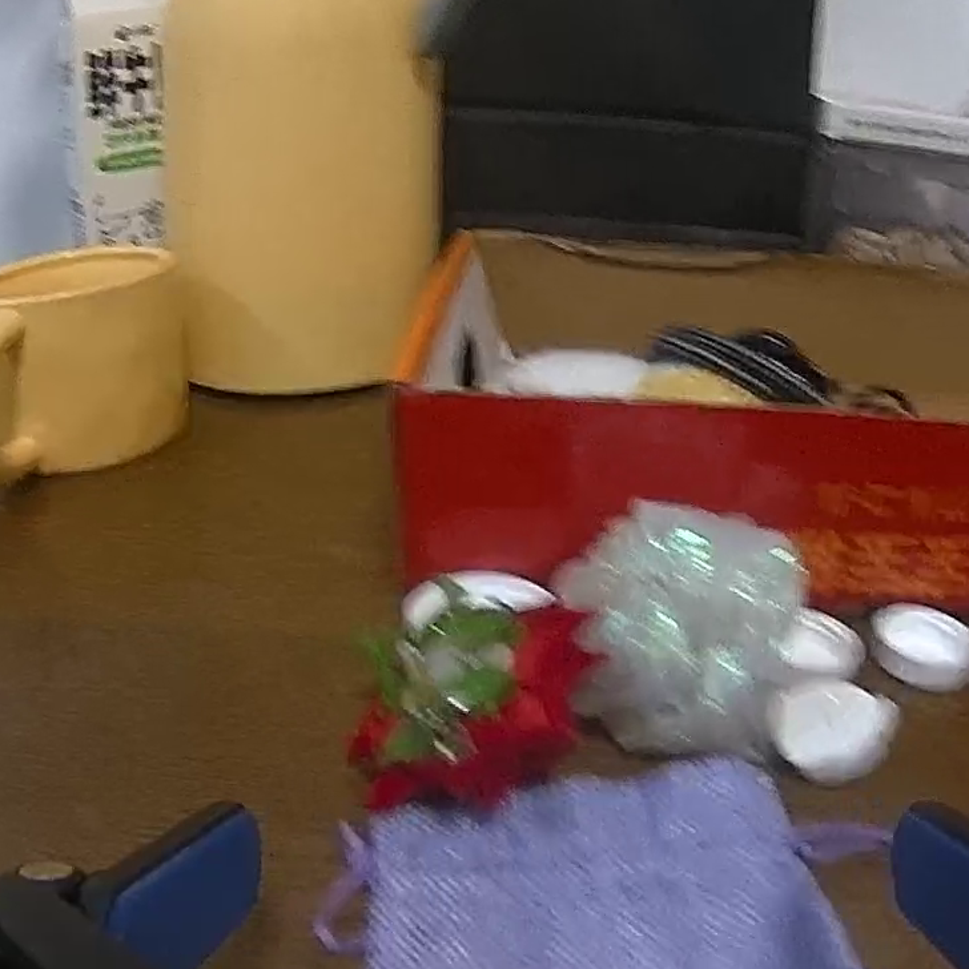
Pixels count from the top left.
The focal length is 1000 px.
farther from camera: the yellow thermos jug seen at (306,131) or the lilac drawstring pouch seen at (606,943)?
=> That would be the yellow thermos jug.
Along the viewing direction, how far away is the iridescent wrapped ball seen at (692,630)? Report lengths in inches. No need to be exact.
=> Estimated at 9 in.
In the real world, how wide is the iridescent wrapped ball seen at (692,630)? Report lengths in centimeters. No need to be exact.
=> The iridescent wrapped ball seen at (692,630): about 5 cm.
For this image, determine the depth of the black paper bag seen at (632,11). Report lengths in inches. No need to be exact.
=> The camera is 20 in from the black paper bag seen at (632,11).
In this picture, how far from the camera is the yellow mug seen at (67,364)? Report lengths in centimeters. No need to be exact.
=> Estimated at 35 cm.
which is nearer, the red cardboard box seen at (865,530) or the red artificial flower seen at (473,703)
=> The red artificial flower is closer.
